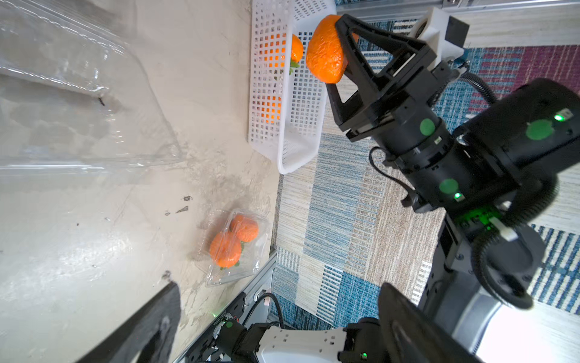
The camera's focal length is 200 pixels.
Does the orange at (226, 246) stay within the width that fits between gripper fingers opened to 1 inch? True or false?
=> false
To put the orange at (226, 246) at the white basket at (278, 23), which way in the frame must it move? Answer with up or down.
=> up
